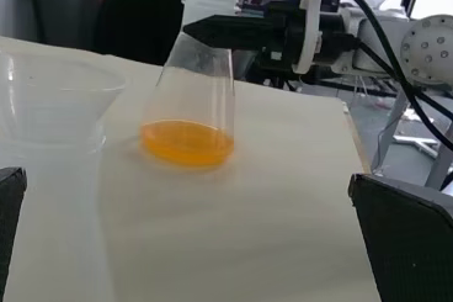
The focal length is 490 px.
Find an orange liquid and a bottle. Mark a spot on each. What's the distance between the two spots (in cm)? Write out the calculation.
Orange liquid: at (177, 142), depth ≈ 44.5 cm
Bottle: at (188, 115), depth ≈ 43.4 cm
Difference in the image plane ≈ 2.6 cm
Depth difference = 44.5 - 43.4 = 1.1 cm
Distance = sqrt(difference in the image plane^2 + depth difference^2) = sqrt(2.6^2 + 1.1^2) = 2.8 cm
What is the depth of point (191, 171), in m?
0.464
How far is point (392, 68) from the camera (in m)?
0.387
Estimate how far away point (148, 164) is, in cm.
46.5
